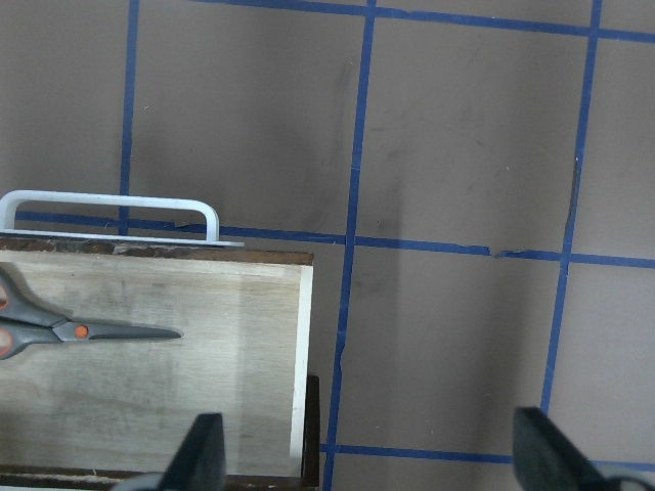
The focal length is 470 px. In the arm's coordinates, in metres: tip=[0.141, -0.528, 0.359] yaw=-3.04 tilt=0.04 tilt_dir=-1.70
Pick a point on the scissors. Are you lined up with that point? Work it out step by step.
Scissors: at (28, 324)
Where the gripper would land: (338, 281)
Offset right in the image ≈ -0.262 m
Offset up in the image ≈ -0.015 m
Image right, in the arm's axes = (cos(yaw), sin(yaw)) = (cos(-3.04), sin(-3.04)) = (-0.995, -0.101)
Image up, in the arm's axes = (-sin(yaw), cos(yaw)) = (0.101, -0.995)
Move = offset right · image right + offset up · image up = -0.262 · (-0.995, -0.101) + (-0.015) · (0.101, -0.995) = (0.259, 0.041) m
Target = tip + move = (0.141, -0.528) + (0.259, 0.041) = (0.400, -0.487) m
Length of the move = √(0.259² + 0.041²) = 0.262 m
Lined up (within 0.02 m)? 0.262 ≥ 0.02, so no
